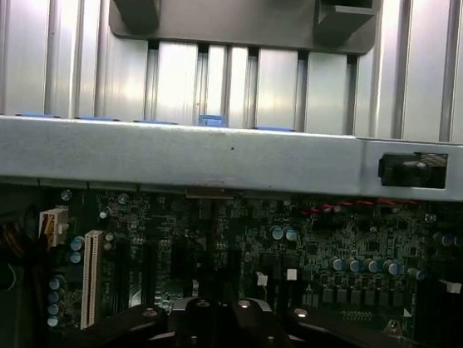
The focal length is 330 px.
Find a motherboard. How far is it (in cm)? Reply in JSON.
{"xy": [352, 258], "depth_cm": 24.2}
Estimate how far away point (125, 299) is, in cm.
24.2
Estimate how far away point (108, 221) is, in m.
0.24
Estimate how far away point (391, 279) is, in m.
0.24
